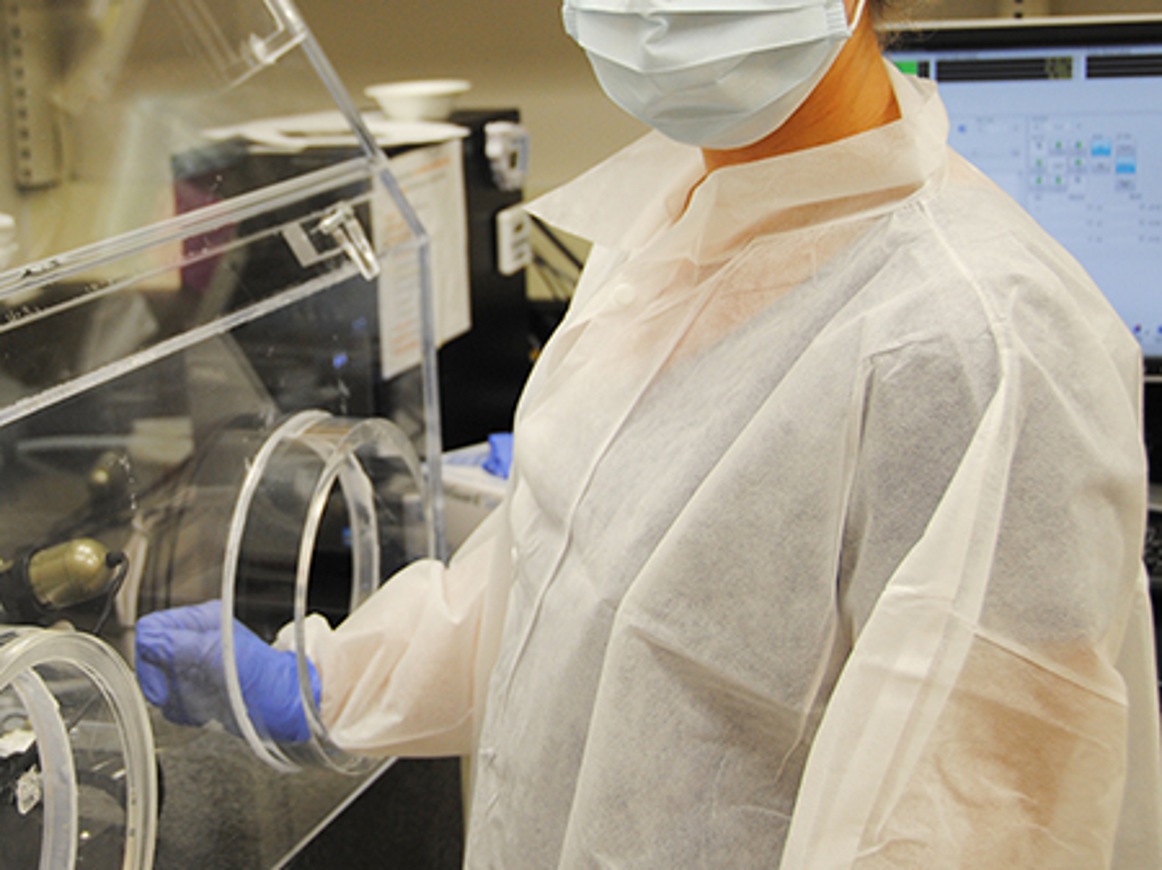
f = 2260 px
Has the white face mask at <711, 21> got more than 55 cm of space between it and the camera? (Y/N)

Y.

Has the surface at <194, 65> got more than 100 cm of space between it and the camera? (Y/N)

Y.

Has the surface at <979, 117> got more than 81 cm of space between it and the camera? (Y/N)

Y.

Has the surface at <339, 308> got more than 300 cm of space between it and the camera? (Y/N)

N.

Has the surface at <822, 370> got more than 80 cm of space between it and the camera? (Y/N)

Y.

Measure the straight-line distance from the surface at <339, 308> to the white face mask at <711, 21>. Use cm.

46.4 cm.

